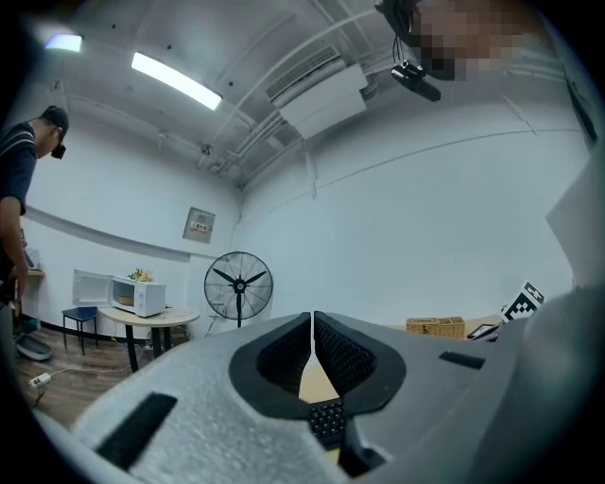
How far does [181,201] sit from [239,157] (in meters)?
1.18

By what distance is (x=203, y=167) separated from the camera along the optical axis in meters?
2.12

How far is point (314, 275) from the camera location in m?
1.32

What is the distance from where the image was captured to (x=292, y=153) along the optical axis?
2016 mm

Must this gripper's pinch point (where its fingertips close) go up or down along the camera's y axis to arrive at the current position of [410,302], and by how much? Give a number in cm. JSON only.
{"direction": "down", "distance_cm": 35.7}

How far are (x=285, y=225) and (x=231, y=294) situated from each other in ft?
3.35

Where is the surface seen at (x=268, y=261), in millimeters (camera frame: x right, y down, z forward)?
(-460, 246, 1767)

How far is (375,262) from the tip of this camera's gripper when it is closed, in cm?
105.9

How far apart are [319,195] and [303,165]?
61.2 centimetres

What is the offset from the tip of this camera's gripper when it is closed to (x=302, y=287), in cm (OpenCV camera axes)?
(-4.0, 40.2, 126.4)

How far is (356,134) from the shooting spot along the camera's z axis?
1380 mm

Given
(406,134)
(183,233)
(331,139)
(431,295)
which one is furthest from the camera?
(183,233)

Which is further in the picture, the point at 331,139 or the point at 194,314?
the point at 331,139

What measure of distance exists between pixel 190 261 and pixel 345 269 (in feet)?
7.30

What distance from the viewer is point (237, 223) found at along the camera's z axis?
255.2 centimetres

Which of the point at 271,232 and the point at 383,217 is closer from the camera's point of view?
the point at 383,217

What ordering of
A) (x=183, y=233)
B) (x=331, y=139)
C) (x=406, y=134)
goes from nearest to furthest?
(x=406, y=134) < (x=331, y=139) < (x=183, y=233)

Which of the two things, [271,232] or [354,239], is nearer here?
[354,239]

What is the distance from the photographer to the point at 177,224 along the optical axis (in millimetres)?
1736

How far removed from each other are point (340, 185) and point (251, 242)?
1502 mm

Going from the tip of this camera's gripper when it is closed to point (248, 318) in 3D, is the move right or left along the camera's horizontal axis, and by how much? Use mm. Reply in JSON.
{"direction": "left", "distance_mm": 658}

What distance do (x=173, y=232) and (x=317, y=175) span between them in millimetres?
2206

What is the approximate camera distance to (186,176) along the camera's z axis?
6.163 ft

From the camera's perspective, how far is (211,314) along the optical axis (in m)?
1.89

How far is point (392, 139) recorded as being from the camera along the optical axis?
1105 mm

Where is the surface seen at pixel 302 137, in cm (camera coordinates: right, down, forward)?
(-3.1, -143.7, 170.3)

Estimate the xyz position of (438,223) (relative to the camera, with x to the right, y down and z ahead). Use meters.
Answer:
(0.940, -0.131, 0.791)
